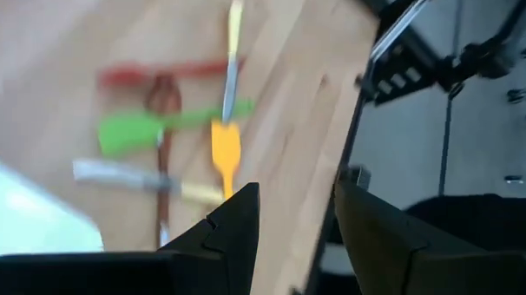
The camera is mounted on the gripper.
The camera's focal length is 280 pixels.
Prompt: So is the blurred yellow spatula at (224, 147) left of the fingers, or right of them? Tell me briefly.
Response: Looks like left.

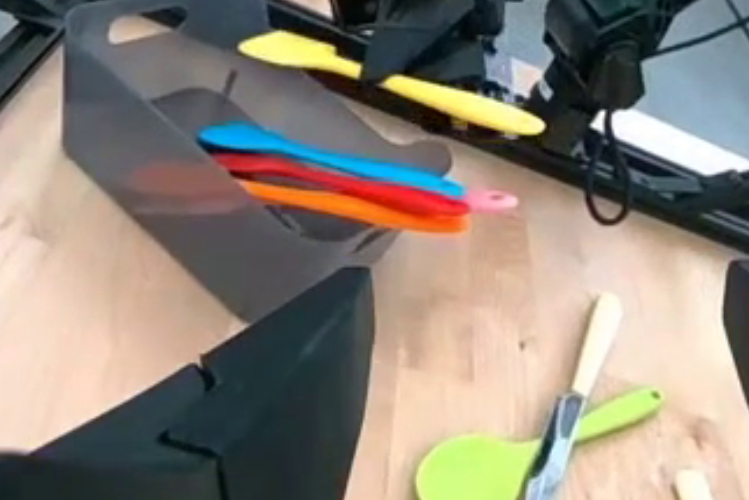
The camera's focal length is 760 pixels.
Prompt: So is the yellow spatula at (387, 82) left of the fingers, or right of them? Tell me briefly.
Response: Looks like left.

